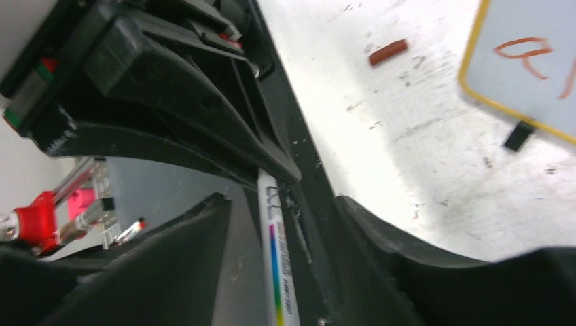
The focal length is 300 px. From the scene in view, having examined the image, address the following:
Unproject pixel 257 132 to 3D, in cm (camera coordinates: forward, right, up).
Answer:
(16.1, -1.5, 1.6)

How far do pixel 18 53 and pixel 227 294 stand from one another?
42.9 cm

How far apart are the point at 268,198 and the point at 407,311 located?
96 millimetres

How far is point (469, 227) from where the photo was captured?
27.6cm

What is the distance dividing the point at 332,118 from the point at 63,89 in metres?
0.298

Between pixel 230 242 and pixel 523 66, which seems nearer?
pixel 523 66

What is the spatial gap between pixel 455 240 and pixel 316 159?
0.567ft

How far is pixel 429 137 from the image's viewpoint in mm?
299

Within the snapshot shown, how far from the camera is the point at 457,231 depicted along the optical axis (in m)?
0.282

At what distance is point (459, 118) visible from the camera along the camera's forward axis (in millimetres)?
284

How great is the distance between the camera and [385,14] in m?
0.328

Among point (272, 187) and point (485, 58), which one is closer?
point (272, 187)

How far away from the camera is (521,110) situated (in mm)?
236

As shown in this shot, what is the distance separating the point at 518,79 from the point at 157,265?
0.267m

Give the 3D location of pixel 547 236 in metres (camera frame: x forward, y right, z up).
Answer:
(0.244, 0.219, -0.062)

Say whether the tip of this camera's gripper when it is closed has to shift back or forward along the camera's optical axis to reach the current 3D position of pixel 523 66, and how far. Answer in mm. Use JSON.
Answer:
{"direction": "forward", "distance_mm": 57}

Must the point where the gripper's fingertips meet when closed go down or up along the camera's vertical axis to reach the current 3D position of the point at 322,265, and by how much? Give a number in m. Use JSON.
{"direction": "down", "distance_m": 0.109}

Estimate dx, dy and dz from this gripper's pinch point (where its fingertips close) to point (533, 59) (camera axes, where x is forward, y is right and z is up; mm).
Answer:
(48, 171, 88)

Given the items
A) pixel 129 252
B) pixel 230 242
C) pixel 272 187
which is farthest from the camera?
pixel 230 242

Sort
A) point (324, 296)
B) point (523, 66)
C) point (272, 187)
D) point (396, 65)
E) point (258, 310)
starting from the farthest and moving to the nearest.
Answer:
point (258, 310)
point (324, 296)
point (396, 65)
point (523, 66)
point (272, 187)

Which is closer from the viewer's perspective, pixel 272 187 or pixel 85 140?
pixel 85 140

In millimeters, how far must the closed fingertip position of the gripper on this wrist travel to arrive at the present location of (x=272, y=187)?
10

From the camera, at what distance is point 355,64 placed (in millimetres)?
347

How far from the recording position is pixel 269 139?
174 mm

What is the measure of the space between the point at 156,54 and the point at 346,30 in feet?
1.029

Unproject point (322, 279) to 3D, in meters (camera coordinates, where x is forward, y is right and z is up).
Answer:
(0.360, 0.044, -0.143)

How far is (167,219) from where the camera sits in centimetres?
54.6
